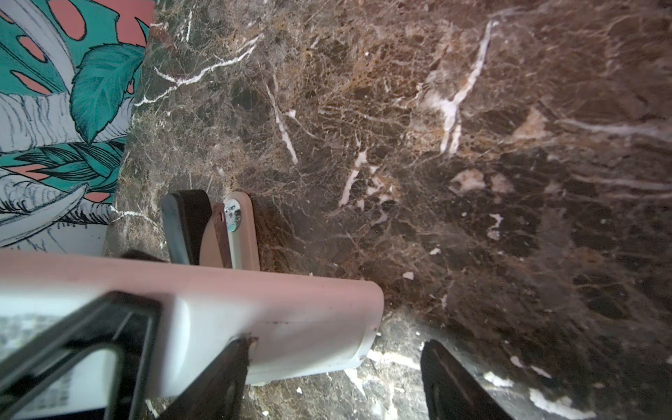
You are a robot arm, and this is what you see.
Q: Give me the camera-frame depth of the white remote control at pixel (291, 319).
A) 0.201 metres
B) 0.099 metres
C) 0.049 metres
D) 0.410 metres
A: B
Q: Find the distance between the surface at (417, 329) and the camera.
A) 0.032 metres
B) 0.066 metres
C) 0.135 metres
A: C
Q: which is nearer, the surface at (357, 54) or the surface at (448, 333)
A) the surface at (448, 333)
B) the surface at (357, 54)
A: A
